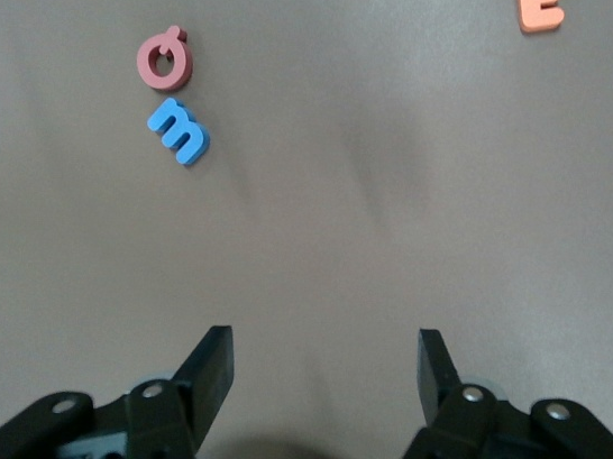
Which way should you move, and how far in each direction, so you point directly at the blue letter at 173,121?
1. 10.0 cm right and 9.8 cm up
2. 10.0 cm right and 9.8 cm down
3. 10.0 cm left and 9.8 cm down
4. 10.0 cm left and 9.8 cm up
4
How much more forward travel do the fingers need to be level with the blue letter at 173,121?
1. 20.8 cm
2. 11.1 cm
2
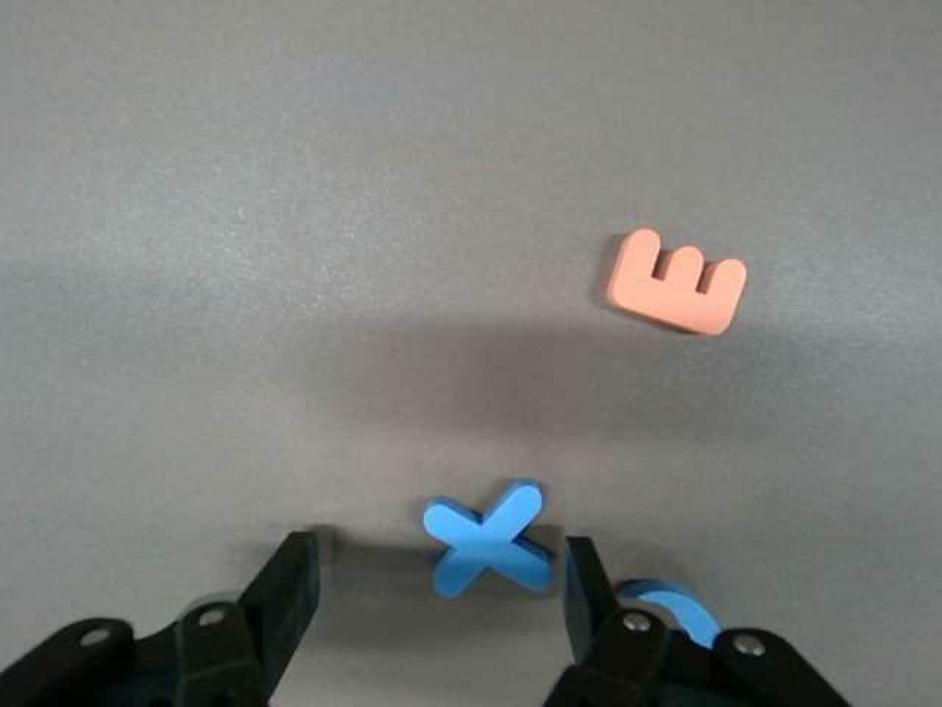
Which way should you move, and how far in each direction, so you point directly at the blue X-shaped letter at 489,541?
1.4 cm right and 1.5 cm up
